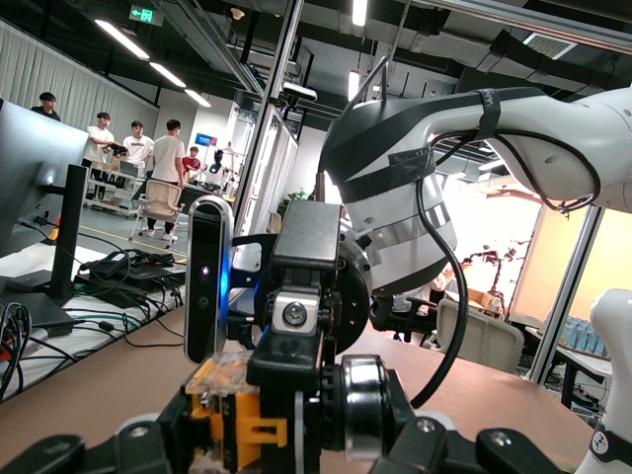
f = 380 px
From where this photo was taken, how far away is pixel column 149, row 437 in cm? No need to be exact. 11
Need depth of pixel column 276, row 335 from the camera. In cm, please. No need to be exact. 13
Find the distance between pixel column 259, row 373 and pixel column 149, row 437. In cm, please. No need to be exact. 3
